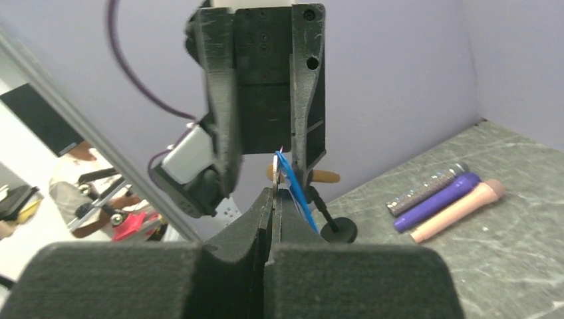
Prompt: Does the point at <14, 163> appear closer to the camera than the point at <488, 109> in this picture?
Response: No.

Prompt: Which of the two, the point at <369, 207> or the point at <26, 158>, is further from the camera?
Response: The point at <26, 158>.

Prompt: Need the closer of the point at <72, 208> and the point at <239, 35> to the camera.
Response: The point at <239, 35>.

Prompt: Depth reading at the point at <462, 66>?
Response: 84.9 centimetres.

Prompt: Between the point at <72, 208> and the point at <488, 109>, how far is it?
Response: 163.0 centimetres.

